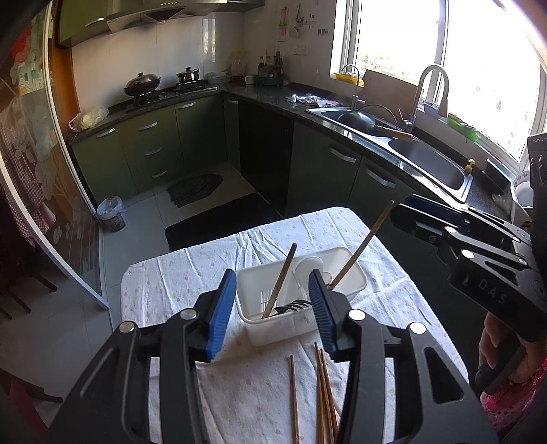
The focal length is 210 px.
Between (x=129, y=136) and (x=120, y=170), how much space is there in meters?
0.30

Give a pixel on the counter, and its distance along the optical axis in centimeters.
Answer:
(178, 273), 38.5 centimeters

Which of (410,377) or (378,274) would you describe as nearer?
(410,377)

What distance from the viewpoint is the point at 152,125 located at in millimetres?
1263

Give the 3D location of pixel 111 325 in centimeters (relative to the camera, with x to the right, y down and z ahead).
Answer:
(-94.1, 59.7, 85.6)

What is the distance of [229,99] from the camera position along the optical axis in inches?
53.36

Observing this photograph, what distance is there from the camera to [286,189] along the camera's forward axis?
49.33 inches

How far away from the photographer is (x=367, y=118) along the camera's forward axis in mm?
843

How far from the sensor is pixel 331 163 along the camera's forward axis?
84.5 cm

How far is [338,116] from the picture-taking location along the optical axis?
0.95m

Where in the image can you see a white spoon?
(308, 268)

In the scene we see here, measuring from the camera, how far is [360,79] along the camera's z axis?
102.9 centimetres

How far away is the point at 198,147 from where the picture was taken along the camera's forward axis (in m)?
1.64

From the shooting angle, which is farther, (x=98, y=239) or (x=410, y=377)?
(x=98, y=239)

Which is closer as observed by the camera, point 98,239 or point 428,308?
point 428,308

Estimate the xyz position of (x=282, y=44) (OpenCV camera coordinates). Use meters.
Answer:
(0.090, -1.546, 1.317)

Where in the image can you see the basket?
[342, 270]

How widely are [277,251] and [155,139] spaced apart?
147.7cm

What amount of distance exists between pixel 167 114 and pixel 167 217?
79.4 cm

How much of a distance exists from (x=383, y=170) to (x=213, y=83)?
1797mm
